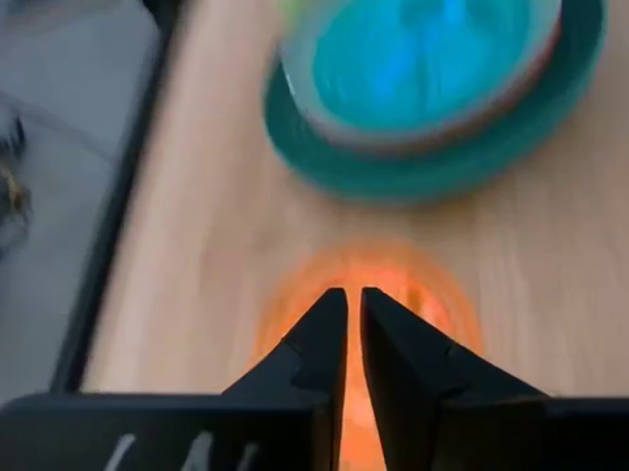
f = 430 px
Distance, point column 104, row 330 to the orange plate at column 354, row 272 in mm? 257 millimeters
Point column 353, row 123 is how far from the camera in mm? 304 millimeters
Depth ordering question: the orange plate at column 354, row 272 in front of point column 543, row 262 relative to the camera? Return a boolean. false
Looking at this photo, is point column 426, row 160 farther from the camera than point column 164, row 213? Return a boolean. false
